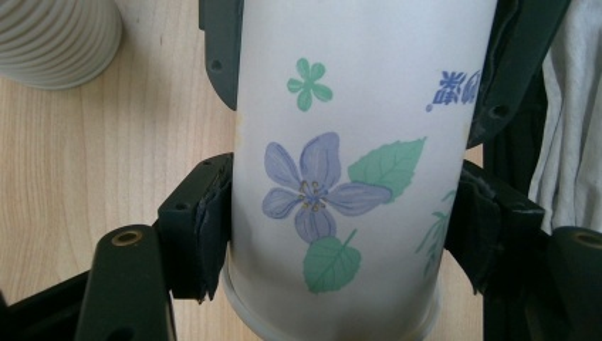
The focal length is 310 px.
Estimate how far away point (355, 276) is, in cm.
7.0
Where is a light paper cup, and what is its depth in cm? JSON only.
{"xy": [359, 67], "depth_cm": 5.6}
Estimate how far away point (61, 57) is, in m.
0.148
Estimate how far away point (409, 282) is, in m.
0.074
